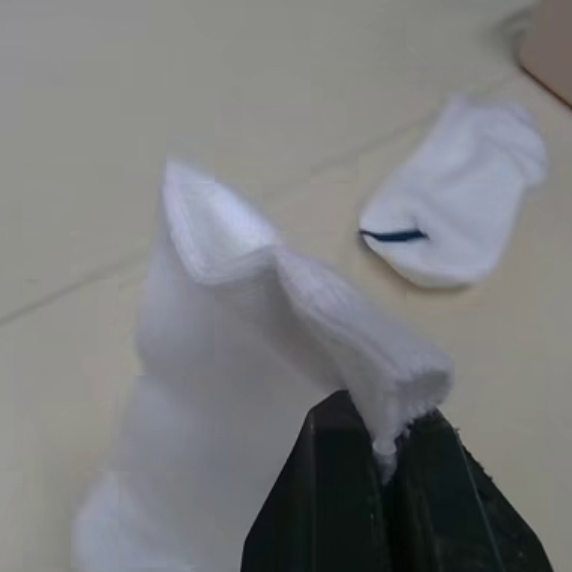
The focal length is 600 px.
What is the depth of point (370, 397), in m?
0.08
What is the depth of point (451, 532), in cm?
6.2
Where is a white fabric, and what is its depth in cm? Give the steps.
Pixel: (466, 179)
Opposite edges: (415, 153), (511, 230)
Size in the image = √((511 − 415)² + (230 − 153)²) = 123 px
Real size ≈ 7.9 cm
Distance = focal length × real size ÷ size in the image = 600 × 7.9 ÷ 123 = 38.5 cm
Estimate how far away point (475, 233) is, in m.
0.35
